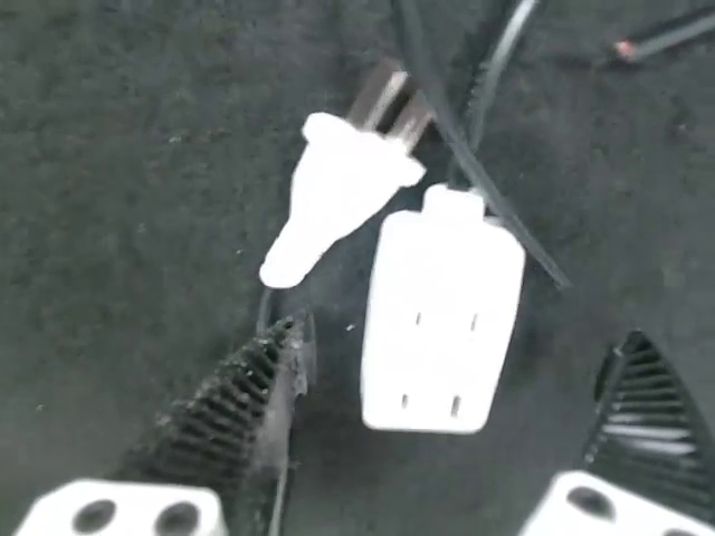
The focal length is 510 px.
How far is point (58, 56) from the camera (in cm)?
9.6
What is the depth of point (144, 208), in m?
0.11
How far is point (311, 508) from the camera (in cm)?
15.9
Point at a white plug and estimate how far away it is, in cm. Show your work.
Location: (448, 270)
Endpoints: (425, 430), (458, 192)
Size in the image = √((458 − 425)² + (430 − 192)²) = 240 px
Real size ≈ 5.5 cm
Depth = focal length × real size / size in the image = 510 × 5.5 / 240 = 11.7 cm
